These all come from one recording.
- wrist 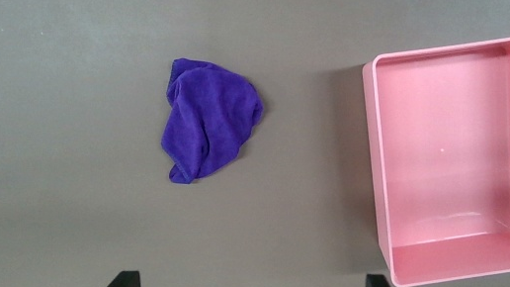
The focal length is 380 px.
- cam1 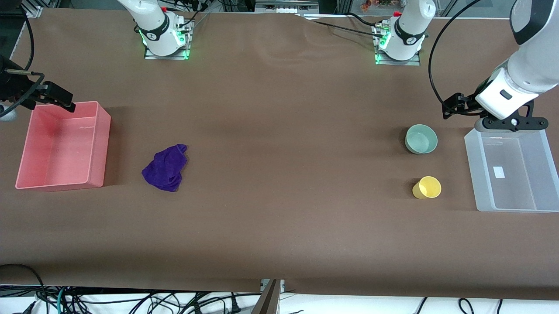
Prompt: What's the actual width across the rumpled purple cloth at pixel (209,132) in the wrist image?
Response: 125 millimetres

